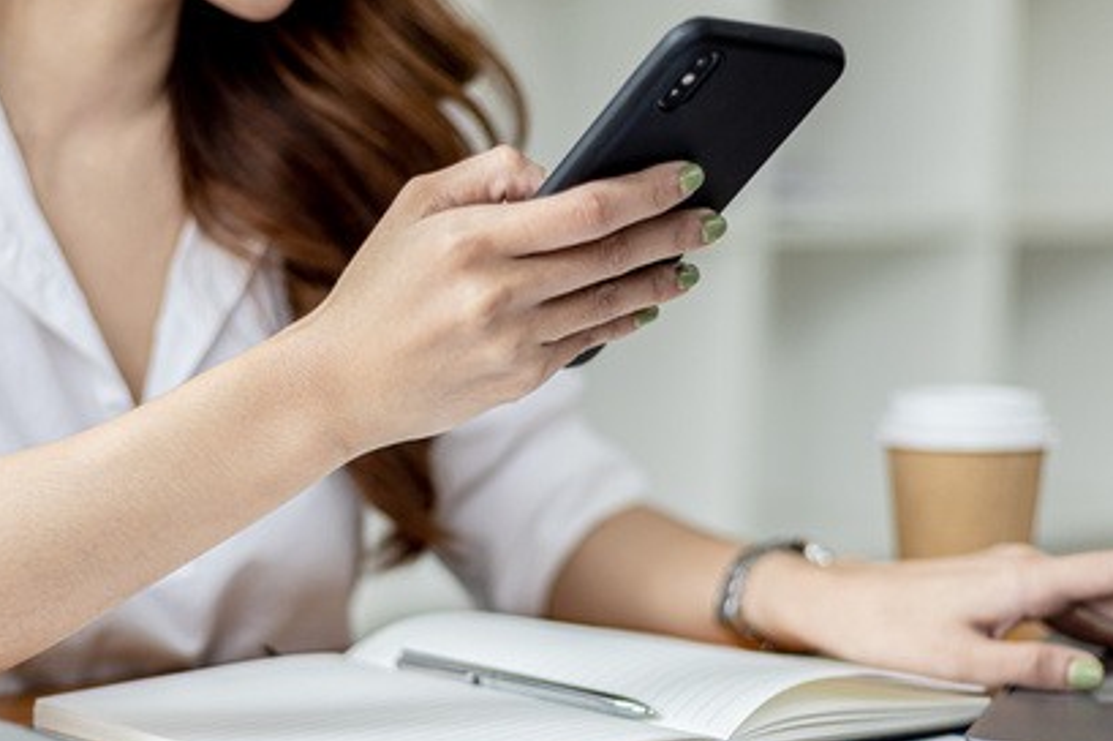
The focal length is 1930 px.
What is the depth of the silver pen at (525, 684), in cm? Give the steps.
Edges: (397, 657), (655, 713)
Real span parallel to the image plane ≈ 12.7 cm
Span in pixels = sqrt((655 - 397)^2 + (713 - 657)^2) = 264 px
Depth = focal length * real span / span in pixels = 1930 * 12.7 / 264 = 92.8 cm
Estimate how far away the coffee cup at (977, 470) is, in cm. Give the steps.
Edges: (879, 441), (1054, 441)
Real span parallel to the image plane ≈ 10.7 cm
Span in pixels = 1054 - 879 = 175 px
Depth = focal length * real span / span in pixels = 1930 * 10.7 / 175 = 118.0 cm
